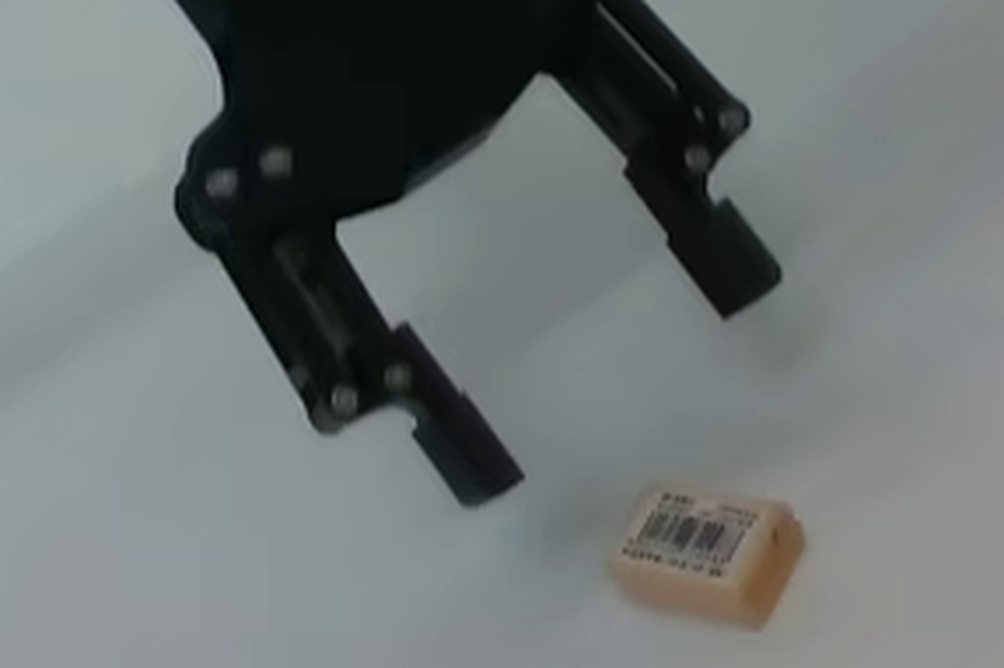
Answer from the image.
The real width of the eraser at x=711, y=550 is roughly 2.3 centimetres.
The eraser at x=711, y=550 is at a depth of 40.0 centimetres.
